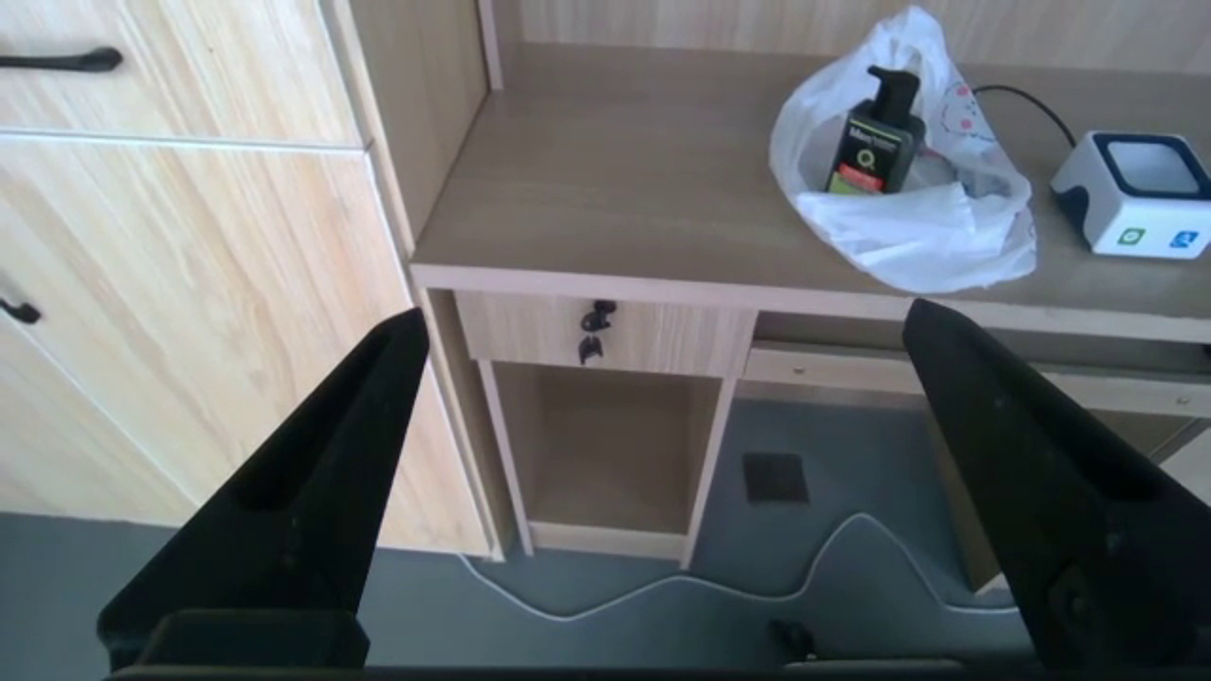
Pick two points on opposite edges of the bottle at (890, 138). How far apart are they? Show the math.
Physical span ≈ 6.1 cm
Opposite edges: (847, 125), (917, 147)
Apparent span = √((917 − 847)² + (147 − 125)²) = 73 px
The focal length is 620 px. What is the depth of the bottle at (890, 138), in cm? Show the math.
Distance from the camera = focal length × physical span / apparent span = 620 × 6.1 / 73 = 51.8 cm
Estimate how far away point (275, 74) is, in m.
0.418
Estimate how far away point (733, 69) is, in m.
0.767
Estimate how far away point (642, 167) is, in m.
0.634
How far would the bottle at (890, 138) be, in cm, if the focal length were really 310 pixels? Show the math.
Distance from the camera = focal length × physical span / apparent span = 310 × 6.1 / 73 = 25.9 cm
